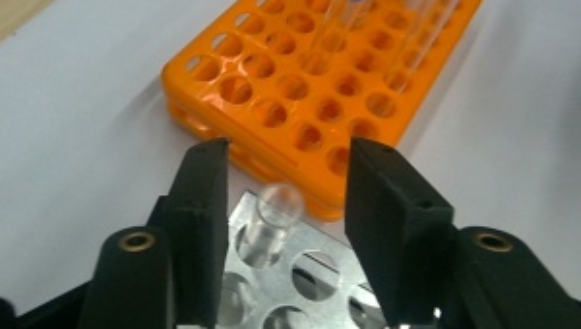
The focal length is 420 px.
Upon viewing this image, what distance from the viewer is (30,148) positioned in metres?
0.232

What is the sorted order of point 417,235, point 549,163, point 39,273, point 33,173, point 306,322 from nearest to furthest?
1. point 417,235
2. point 306,322
3. point 39,273
4. point 33,173
5. point 549,163

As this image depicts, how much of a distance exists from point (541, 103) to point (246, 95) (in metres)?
0.237

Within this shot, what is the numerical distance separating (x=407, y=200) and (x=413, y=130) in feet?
0.753

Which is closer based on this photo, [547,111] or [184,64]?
[184,64]

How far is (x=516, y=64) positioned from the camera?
0.346 metres

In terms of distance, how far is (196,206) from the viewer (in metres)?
0.075

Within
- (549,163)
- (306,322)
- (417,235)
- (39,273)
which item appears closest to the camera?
(417,235)

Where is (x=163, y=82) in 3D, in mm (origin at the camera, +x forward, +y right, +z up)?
(217, -68, 44)

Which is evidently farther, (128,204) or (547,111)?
(547,111)

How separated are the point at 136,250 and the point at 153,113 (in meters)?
0.206

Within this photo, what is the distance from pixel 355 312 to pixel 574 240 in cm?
19.8

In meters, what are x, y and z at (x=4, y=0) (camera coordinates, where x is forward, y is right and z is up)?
(0.299, -0.221, 0.127)

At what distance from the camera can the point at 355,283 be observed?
16.3cm

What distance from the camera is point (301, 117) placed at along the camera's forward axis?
0.222m

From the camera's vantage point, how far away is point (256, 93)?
0.222 m

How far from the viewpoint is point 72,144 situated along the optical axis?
0.238 m

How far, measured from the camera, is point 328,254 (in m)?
0.166

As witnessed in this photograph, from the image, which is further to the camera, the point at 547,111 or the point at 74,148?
the point at 547,111

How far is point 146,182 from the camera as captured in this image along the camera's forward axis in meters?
0.238

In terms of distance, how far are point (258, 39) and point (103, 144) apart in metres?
0.111

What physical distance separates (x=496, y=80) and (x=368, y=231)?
290 millimetres

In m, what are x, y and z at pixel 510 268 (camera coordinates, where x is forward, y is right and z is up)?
(0.067, 0.033, -0.015)
